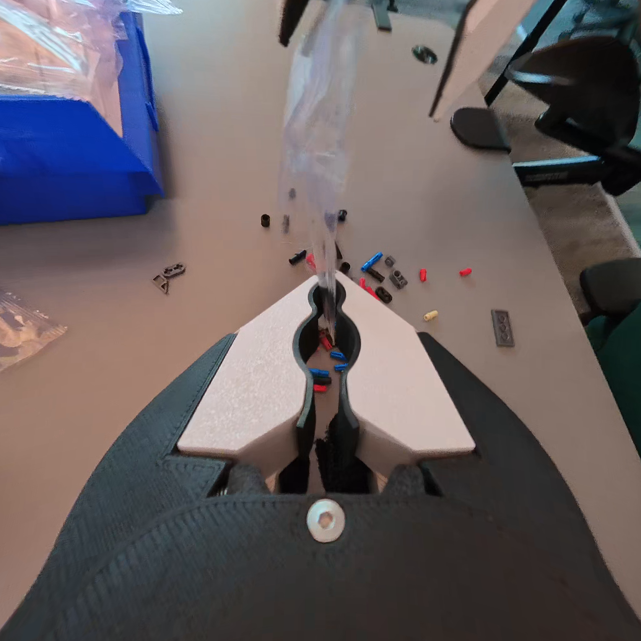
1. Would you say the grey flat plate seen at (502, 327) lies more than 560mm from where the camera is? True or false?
False
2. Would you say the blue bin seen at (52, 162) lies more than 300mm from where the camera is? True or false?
False
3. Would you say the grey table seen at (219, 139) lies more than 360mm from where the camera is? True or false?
False
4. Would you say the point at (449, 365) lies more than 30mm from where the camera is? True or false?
True
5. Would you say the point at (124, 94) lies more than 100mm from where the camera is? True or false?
True
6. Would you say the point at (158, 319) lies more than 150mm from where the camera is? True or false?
True
